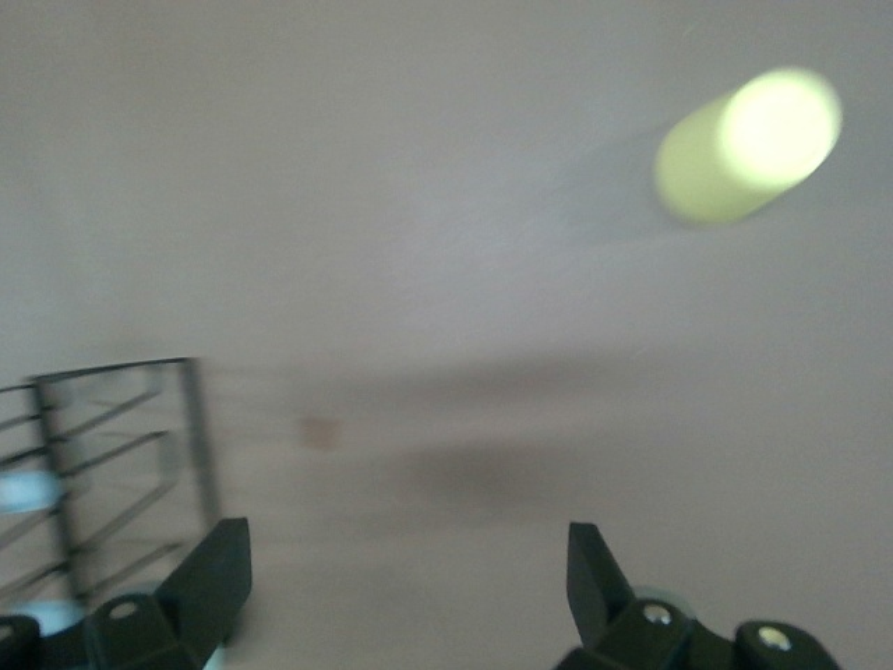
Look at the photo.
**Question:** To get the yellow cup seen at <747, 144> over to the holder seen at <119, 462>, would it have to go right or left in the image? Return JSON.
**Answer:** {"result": "left"}

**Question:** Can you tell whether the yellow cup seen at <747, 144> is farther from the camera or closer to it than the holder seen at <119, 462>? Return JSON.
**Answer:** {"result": "closer"}

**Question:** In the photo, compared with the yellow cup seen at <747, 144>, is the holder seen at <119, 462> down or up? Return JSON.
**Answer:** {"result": "down"}

